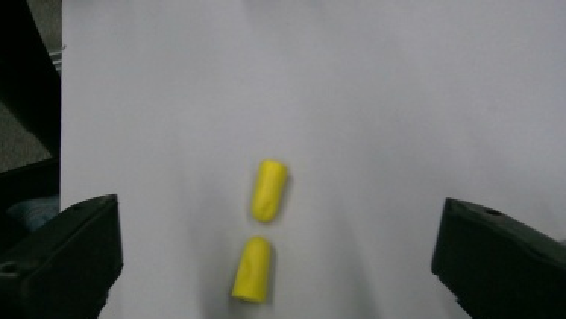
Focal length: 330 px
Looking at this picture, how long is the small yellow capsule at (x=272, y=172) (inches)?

1.0 in.

